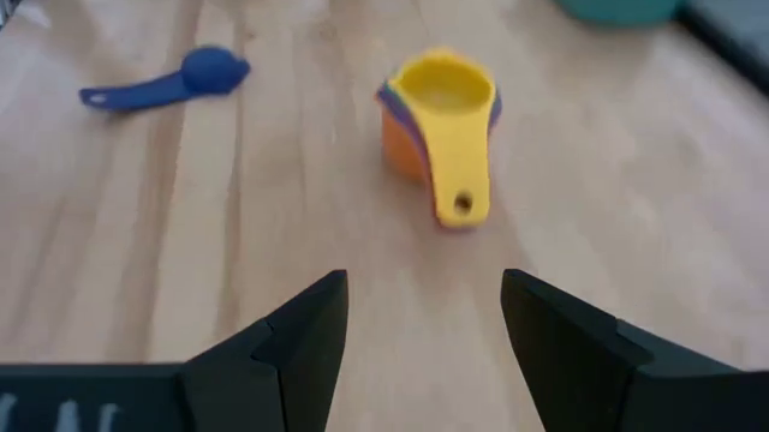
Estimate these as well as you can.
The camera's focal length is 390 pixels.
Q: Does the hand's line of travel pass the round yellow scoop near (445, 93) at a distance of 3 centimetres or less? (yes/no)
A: No.
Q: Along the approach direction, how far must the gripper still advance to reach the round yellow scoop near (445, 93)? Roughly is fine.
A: 18 centimetres.
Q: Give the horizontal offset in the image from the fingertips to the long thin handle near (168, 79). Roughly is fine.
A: Left 20 centimetres.
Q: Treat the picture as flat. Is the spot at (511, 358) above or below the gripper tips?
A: Below.
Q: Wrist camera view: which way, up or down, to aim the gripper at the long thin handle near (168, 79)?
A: Up.
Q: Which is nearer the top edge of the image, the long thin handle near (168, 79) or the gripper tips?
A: The long thin handle near (168, 79).
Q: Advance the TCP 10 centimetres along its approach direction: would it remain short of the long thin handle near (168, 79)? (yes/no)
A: Yes.
